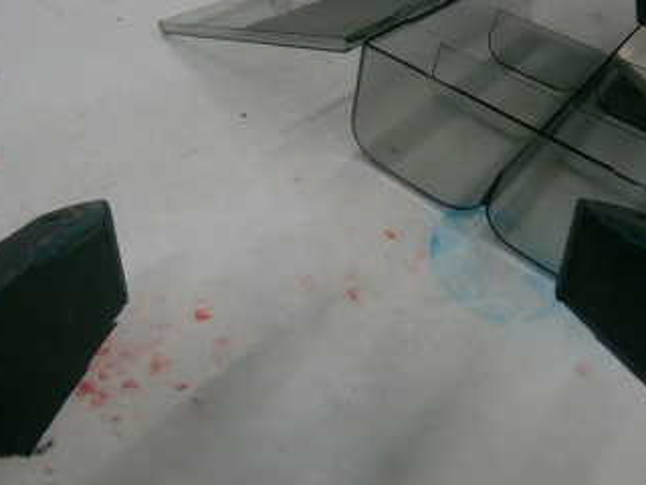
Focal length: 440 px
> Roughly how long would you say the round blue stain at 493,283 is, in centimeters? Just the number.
4.6
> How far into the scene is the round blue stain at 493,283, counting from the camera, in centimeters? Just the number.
14.6
